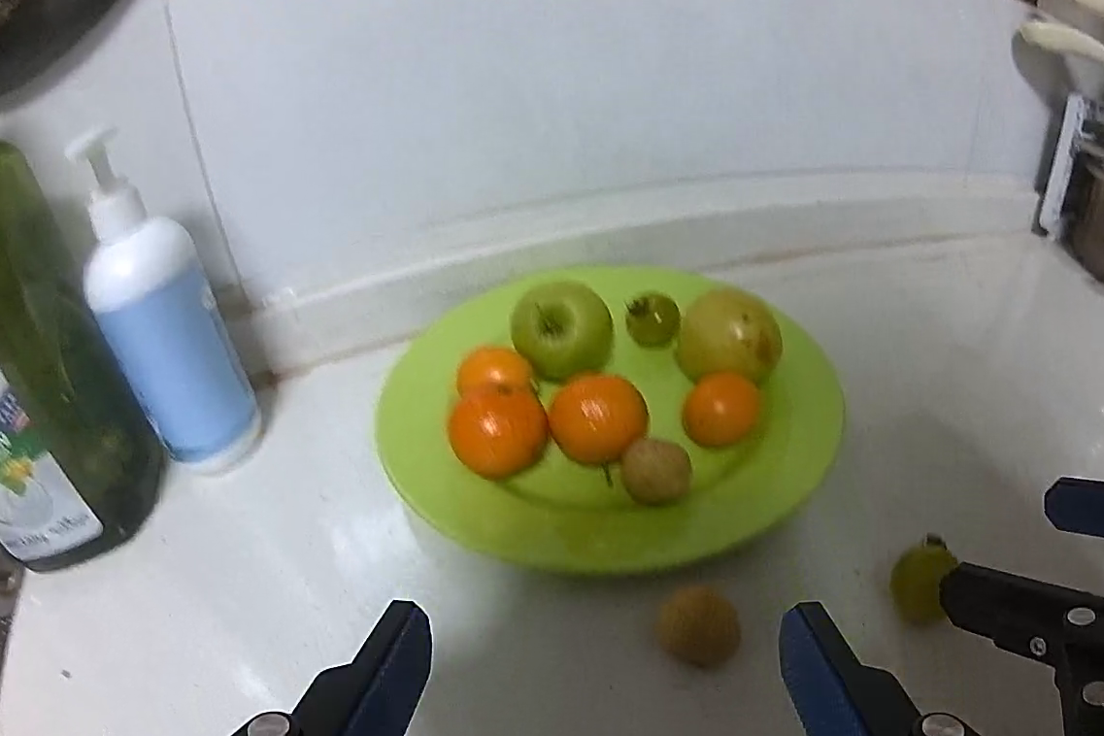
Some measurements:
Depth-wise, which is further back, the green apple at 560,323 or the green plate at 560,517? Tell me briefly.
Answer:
The green apple, I'd say.
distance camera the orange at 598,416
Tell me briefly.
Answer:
Roughly 235 mm from the viewpoint.
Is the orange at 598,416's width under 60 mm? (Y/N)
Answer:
Y.
